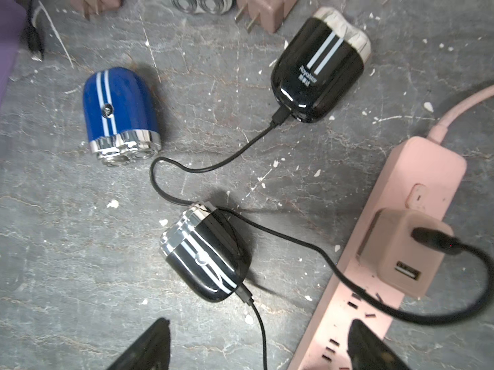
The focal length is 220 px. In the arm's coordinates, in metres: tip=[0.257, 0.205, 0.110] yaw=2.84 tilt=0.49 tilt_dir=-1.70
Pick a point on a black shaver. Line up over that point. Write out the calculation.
Black shaver: pixel (206, 253)
Spot straight below the gripper: (273, 264)
Offset right in the image ≈ -0.050 m
Offset up in the image ≈ 0.015 m
Image right, in the arm's axes = (cos(yaw), sin(yaw)) = (cos(2.84), sin(2.84)) = (-0.955, 0.297)
Image up, in the arm's axes = (-sin(yaw), cos(yaw)) = (-0.297, -0.955)
Move = offset right × image right + offset up × image up = -0.050 × (-0.955, 0.297) + 0.015 × (-0.297, -0.955) = (0.043, -0.029) m
New position = tip + move = (0.257, 0.205) + (0.043, -0.029) = (0.300, 0.176) m
Distance to move = √(0.043² + (-0.029)²) = 0.052 m
Lined up before moving (within 0.02 m)? 0.052 ≥ 0.02, so no
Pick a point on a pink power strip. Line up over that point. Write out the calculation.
Pink power strip: pixel (414, 166)
Spot straight below the gripper: (273, 264)
Offset right in the image ≈ 0.103 m
Offset up in the image ≈ 0.077 m
Image right, in the arm's axes = (cos(yaw), sin(yaw)) = (cos(2.84), sin(2.84)) = (-0.955, 0.297)
Image up, in the arm's axes = (-sin(yaw), cos(yaw)) = (-0.297, -0.955)
Move = offset right × image right + offset up × image up = 0.103 × (-0.955, 0.297) + 0.077 × (-0.297, -0.955) = (-0.121, -0.043) m
New position = tip + move = (0.257, 0.205) + (-0.121, -0.043) = (0.136, 0.162) m
Distance to move = √((-0.121)² + (-0.043)²) = 0.128 m
Lined up before moving (within 0.02 m)? 0.128 ≥ 0.02, so no
